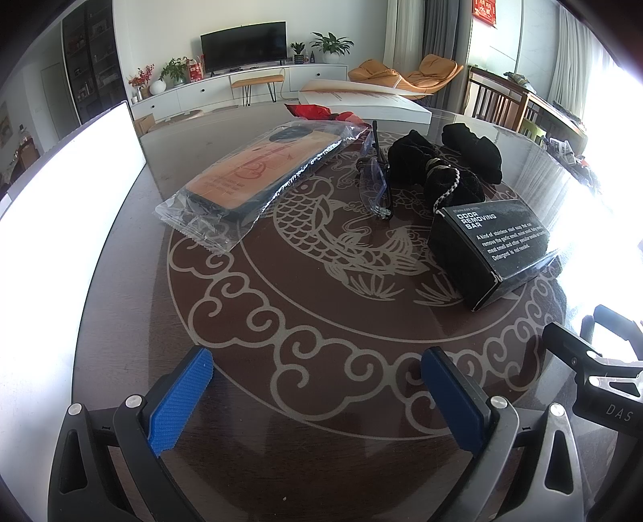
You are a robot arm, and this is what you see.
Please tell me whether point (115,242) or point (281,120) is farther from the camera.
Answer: Between point (115,242) and point (281,120), the more distant from the lens is point (281,120).
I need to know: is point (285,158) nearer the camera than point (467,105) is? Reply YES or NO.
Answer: YES
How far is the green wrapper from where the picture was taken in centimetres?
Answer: This photo doesn't show any green wrapper.
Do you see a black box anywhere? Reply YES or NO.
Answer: YES
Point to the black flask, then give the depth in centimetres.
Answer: I can't tell, because I don't see any black flask.
